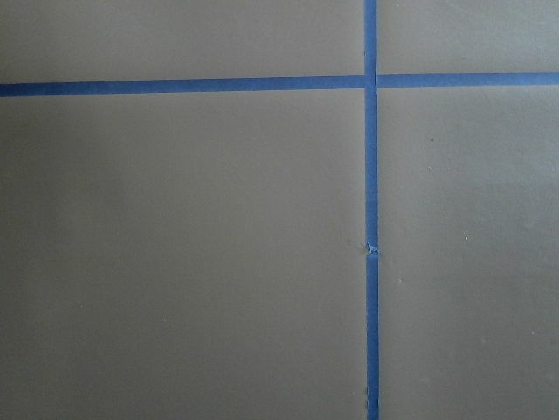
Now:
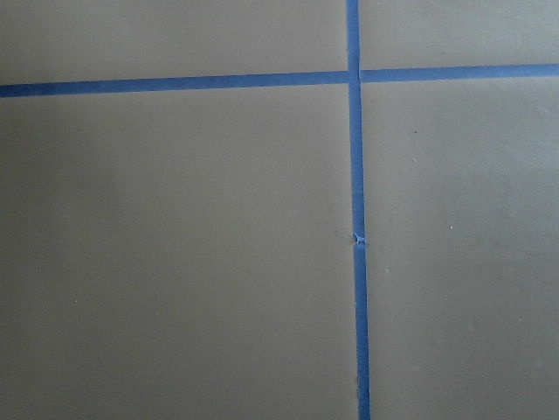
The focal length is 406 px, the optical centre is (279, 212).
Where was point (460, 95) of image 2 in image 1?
[479, 103]
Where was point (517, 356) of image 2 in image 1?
[529, 369]
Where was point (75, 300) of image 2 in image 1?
[81, 306]
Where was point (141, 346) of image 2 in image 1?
[147, 353]
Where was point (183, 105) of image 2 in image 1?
[194, 108]
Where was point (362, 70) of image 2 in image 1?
[378, 75]
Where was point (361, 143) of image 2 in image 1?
[376, 150]
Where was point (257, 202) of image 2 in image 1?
[268, 209]
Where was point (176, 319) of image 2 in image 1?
[184, 327]
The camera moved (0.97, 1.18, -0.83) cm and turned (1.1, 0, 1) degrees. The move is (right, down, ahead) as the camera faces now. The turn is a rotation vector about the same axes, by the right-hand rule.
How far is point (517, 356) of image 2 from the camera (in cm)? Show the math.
In image 1: (529, 369)
Lens distortion: small
Without the rotation = (529, 369) rotated by (-1.1, 0, -1) degrees = (534, 374)
Shift in y = 374 - 356 = 18 px
Pixels from centre = 374 - 212 = 162 px
Depth = (focal length * move down - pixels from centre * move ahead) / shift = (406 * 1.18 - 162 * (-0.83)) / 18 = (479.08 - (-134.46)) / 18 = 613.54 / 18 = 34.1 cm
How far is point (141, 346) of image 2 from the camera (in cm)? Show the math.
In image 1: (147, 353)
Lens distortion: small
Without the rotation = (147, 353) rotated by (-1.1, 0, -1) degrees = (149, 364)
Shift in y = 364 - 346 = 18 px
Pixels from centre = 364 - 212 = 152 px
Depth = (focal length * move down - pixels from centre * move ahead) / shift = (406 * 1.18 - 152 * (-0.83)) / 18 = (479.08 - (-126.16)) / 18 = 605.24 / 18 = 33.6 cm
